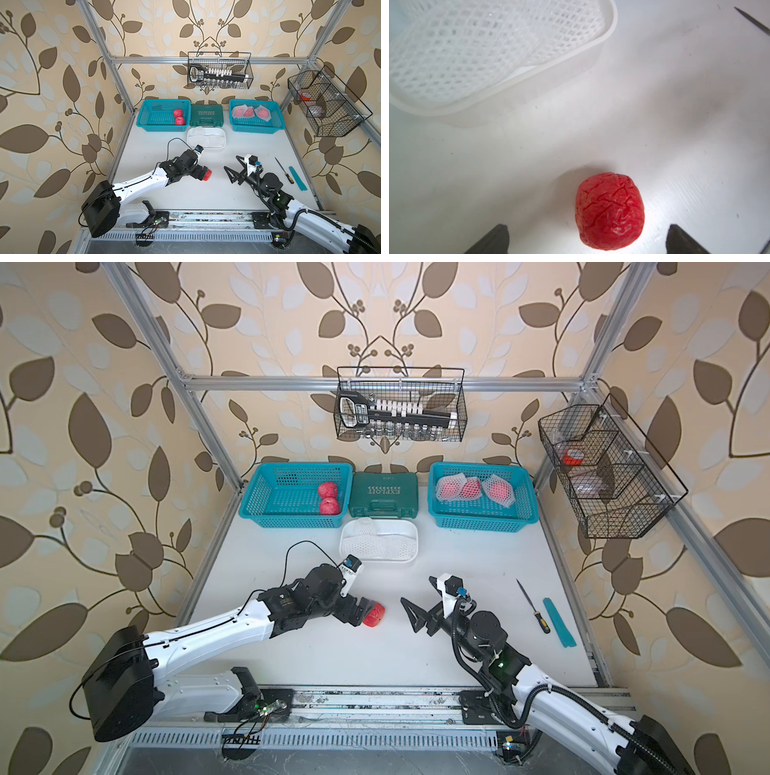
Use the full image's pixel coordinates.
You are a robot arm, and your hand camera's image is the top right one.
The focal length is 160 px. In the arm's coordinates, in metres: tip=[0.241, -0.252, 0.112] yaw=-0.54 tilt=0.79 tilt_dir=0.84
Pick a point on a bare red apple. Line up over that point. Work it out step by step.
Bare red apple: at (609, 210)
Where the gripper would land: (576, 217)
Gap right in the image ≈ 0.027 m
Gap up in the image ≈ 0.007 m
Image right, in the arm's axes = (cos(yaw), sin(yaw)) = (cos(-0.54), sin(-0.54)) = (0.858, -0.514)
Image up, in the arm's axes = (-sin(yaw), cos(yaw)) = (0.514, 0.858)
Move = gap right × image right + gap up × image up = 0.027 × (0.858, -0.514) + 0.007 × (0.514, 0.858) = (0.027, -0.008) m
New position = tip + move = (0.241, -0.252) + (0.027, -0.008) = (0.268, -0.260) m
Length of the move = √(0.027² + (-0.008)²) = 0.028 m
Lined up already (within 0.02 m)? 0.028 ≥ 0.02, so no
